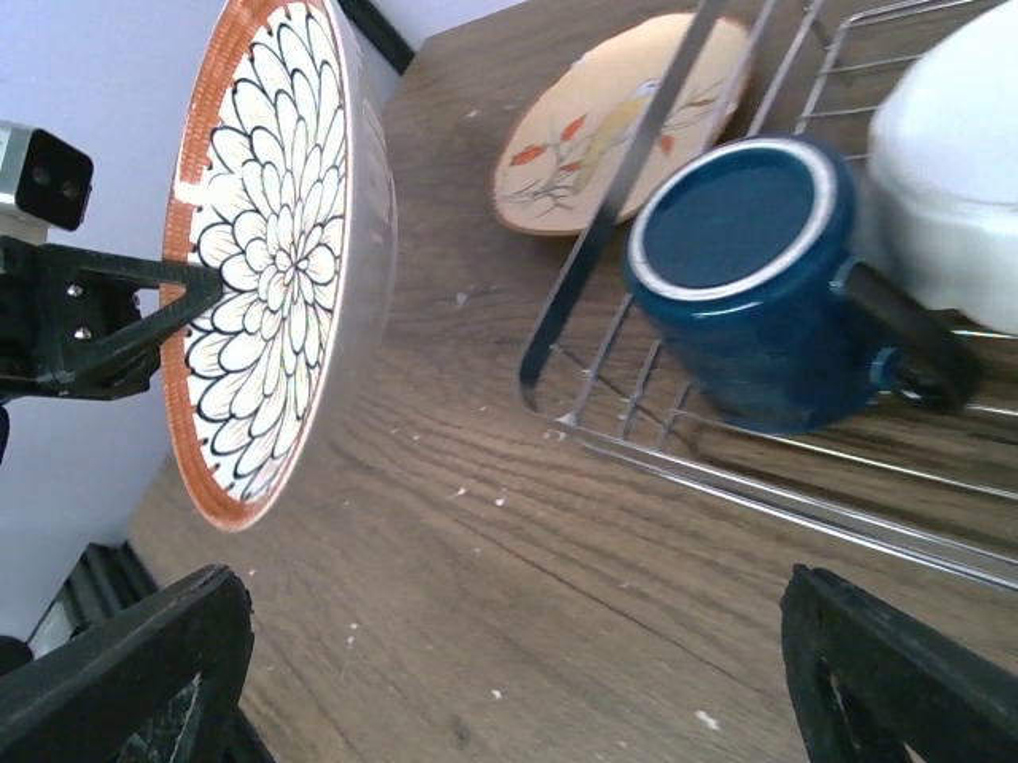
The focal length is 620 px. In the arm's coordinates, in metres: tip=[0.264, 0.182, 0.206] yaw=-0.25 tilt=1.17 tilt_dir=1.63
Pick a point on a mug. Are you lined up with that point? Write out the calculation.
Mug: pixel (748, 286)
Where the gripper would land if lowered vertically: (826, 738)
Error right in the picture: about 0.035 m (measured in the arm's xy plane; from this camera angle, the point appears left of the landing spot)
Error up in the picture: about 0.111 m
Picture right, in the arm's axes = (cos(yaw), sin(yaw)) = (cos(-0.25), sin(-0.25)) = (0.969, -0.247)
Picture up, in the arm's axes = (-sin(yaw), cos(yaw)) = (0.247, 0.969)
Move = error right * picture right + error up * picture up = 0.035 * (0.969, -0.247) + 0.111 * (0.247, 0.969) = (0.061, 0.099) m
Target = tip + move = (0.264, 0.182) + (0.061, 0.099) = (0.325, 0.281) m
Distance to move = sqrt(0.061^2 + 0.099^2) = 0.116 m
Lined up (within 0.02 m)? 0.116 >= 0.02, so no
